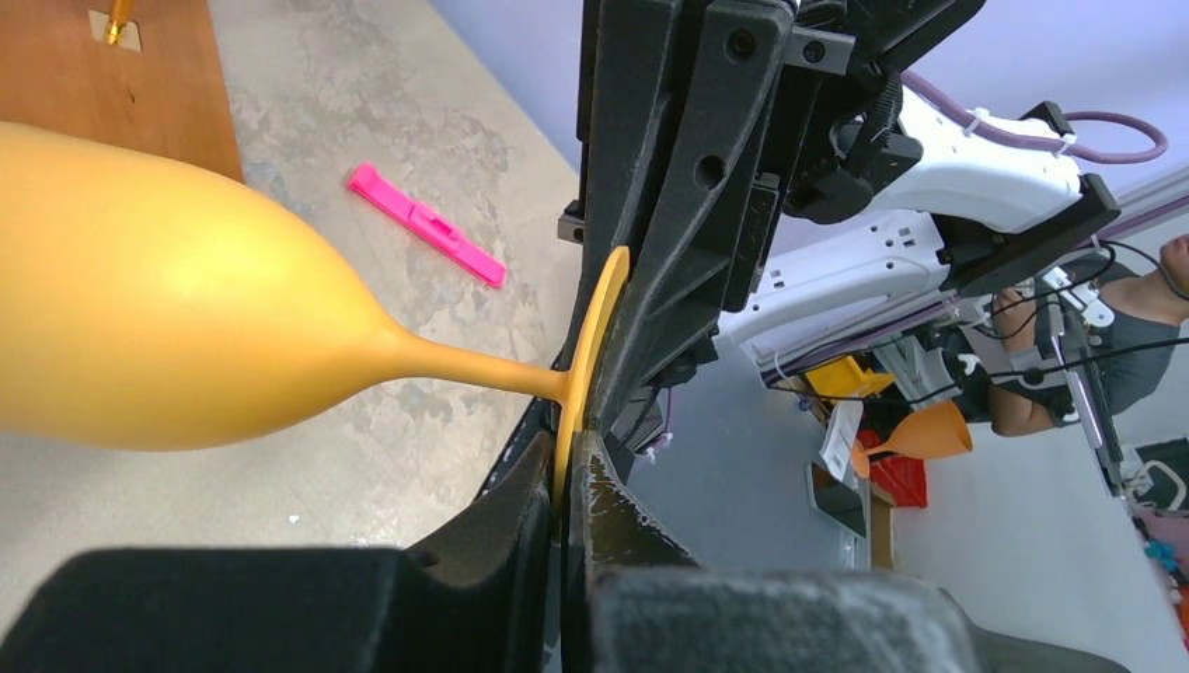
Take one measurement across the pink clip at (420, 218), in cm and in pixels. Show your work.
Real span ~ 15.8 cm
Edges: (355, 172), (504, 277)
Apparent span = sqrt((504 - 355)**2 + (277 - 172)**2) = 182 px
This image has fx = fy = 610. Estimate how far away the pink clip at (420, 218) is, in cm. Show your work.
Depth = focal length * real span / apparent span = 610 * 15.8 / 182 = 53.0 cm
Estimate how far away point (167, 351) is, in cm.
12.5
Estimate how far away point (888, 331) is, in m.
0.795
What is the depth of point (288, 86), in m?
0.496
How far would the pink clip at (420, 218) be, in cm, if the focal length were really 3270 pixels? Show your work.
Depth = focal length * real span / apparent span = 3270 * 15.8 / 182 = 283.9 cm
